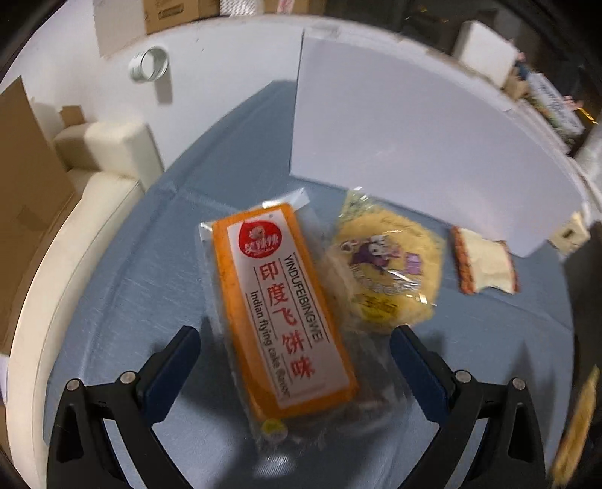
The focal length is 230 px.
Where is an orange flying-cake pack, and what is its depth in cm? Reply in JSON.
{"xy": [295, 367], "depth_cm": 9.9}
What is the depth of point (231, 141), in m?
0.201
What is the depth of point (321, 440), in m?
0.095
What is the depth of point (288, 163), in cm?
18.8
